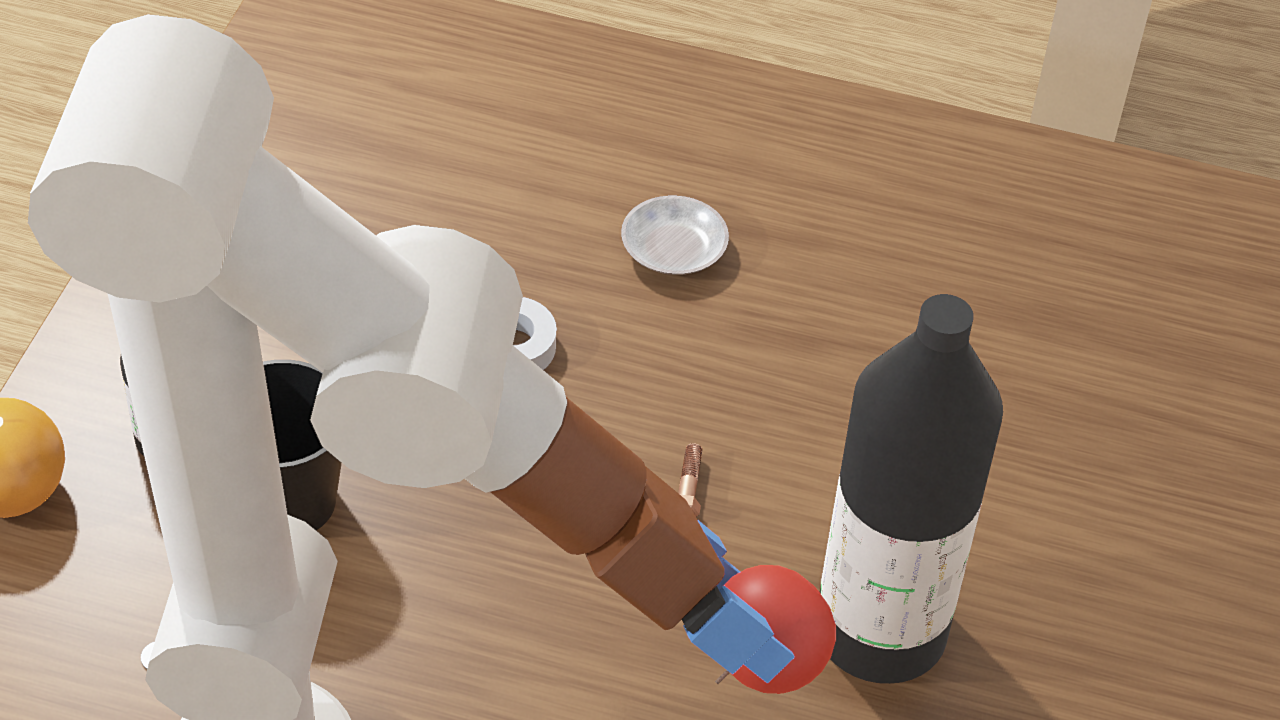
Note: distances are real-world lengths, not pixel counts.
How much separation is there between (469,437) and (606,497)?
3.69 inches

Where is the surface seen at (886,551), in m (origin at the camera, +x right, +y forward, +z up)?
(0.149, 1.442, -0.116)

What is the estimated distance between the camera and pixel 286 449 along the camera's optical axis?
64.10 inches

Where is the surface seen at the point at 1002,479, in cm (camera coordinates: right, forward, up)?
(25.2, 166.0, -8.3)

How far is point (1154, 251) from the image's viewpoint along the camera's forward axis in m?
1.810

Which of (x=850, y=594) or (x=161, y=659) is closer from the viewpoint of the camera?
(x=161, y=659)

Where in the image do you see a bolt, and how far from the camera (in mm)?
(691, 476), 1632 mm

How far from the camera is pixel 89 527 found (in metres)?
1.601

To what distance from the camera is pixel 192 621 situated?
1.299 metres

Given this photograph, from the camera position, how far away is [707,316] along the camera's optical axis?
1748 mm

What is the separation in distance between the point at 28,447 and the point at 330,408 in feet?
1.619

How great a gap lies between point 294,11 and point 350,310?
34.98 inches

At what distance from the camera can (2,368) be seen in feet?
9.122

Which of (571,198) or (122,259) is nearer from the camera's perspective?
(122,259)

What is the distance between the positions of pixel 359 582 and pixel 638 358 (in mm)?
274

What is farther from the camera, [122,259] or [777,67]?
[777,67]

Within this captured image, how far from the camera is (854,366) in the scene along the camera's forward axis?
5.651 feet

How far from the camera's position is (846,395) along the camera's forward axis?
170.4 cm
